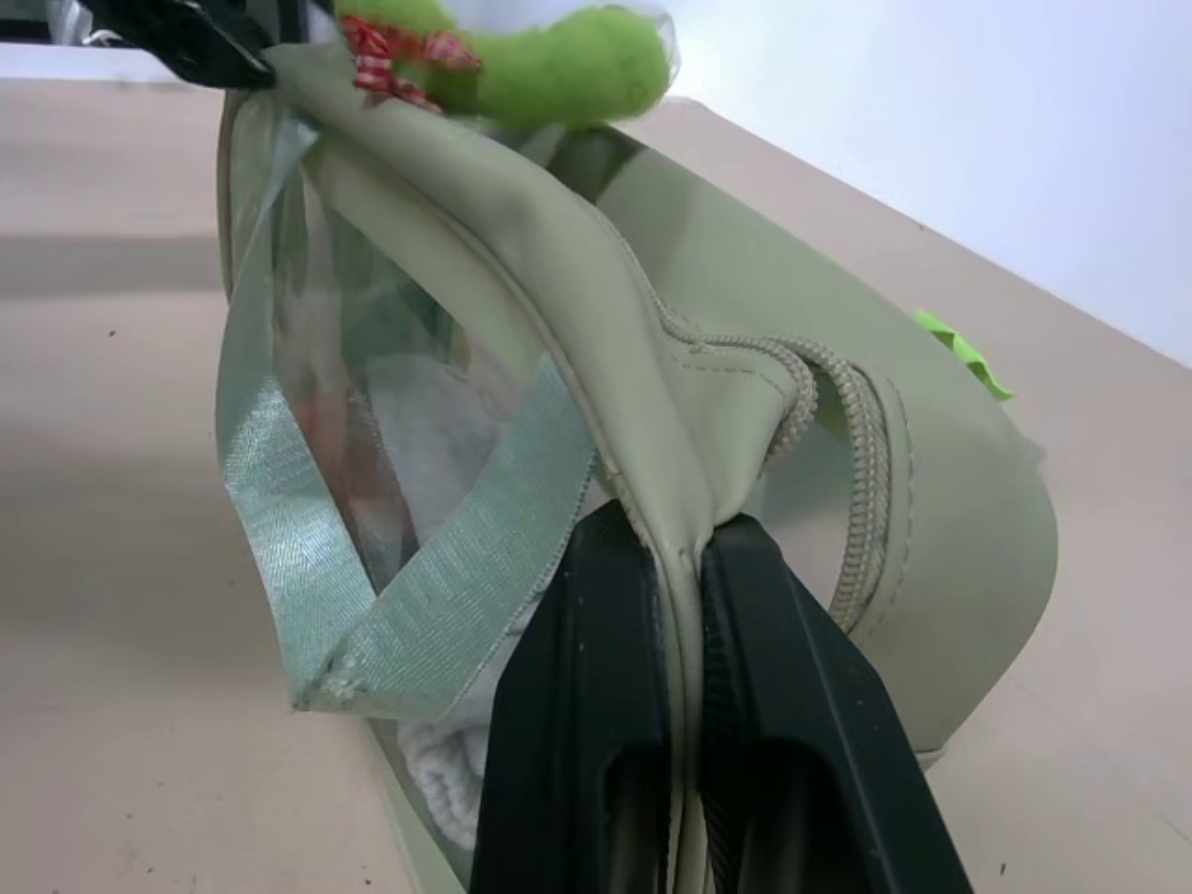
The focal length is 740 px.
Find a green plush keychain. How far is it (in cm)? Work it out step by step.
Pixel: (598, 66)
Opposite edges: (358, 59), (671, 69)
Span in the image = √((671 - 358)² + (69 - 59)²) = 313 px
True span ≈ 7.1 cm
Distance = focal length · true span / span in the image = 740 · 7.1 / 313 = 16.8 cm
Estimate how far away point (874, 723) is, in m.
0.062
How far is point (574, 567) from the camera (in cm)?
7.1
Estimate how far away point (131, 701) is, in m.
0.201
